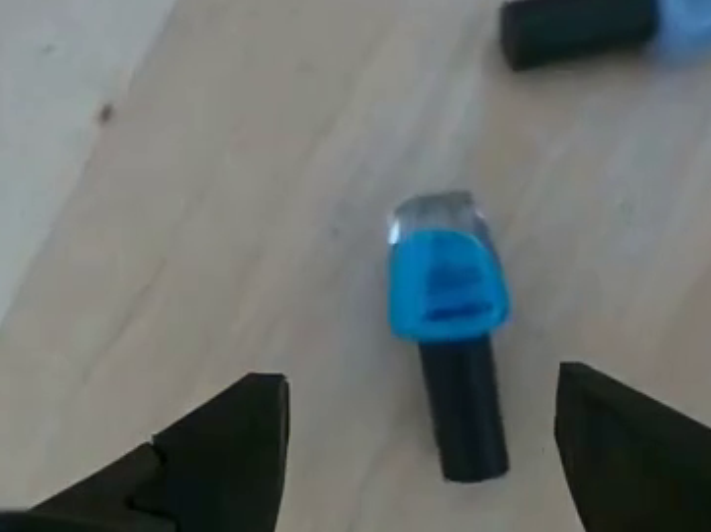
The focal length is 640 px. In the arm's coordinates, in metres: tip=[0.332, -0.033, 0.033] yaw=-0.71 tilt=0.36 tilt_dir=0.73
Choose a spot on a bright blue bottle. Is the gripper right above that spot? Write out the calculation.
Bright blue bottle: at (448, 313)
Where the gripper would land: (393, 353)
Error right in the picture ≈ 0.010 m
Error up in the picture ≈ 0.011 m
Picture right, in the arm's axes = (cos(yaw), sin(yaw)) = (cos(-0.71), sin(-0.71)) = (0.758, -0.652)
Picture up, in the arm's axes = (-sin(yaw), cos(yaw)) = (0.652, 0.758)
Move = error right · picture right + error up · picture up = 0.010 · (0.758, -0.652) + 0.011 · (0.652, 0.758) = (0.015, 0.002) m
Target = tip + move = (0.332, -0.033) + (0.015, 0.002) = (0.347, -0.031) m
Distance to move = √(0.015² + 0.002²) = 0.015 m
Lined up (within 0.02 m)? 0.015 < 0.02, so yes
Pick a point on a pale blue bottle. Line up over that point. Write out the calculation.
Pale blue bottle: at (651, 10)
Where the gripper would land: (393, 353)
Error right in the picture ≈ 0.055 m
Error up in the picture ≈ 0.076 m
Picture right, in the arm's axes = (cos(yaw), sin(yaw)) = (cos(-0.71), sin(-0.71)) = (0.758, -0.652)
Picture up, in the arm's axes = (-sin(yaw), cos(yaw)) = (0.652, 0.758)
Move = error right · picture right + error up · picture up = 0.055 · (0.758, -0.652) + 0.076 · (0.652, 0.758) = (0.091, 0.022) m
Target = tip + move = (0.332, -0.033) + (0.091, 0.022) = (0.423, -0.011) m
Distance to move = √(0.091² + 0.022²) = 0.094 m
Already lined up (within 0.02 m)? 0.094 ≥ 0.02, so no
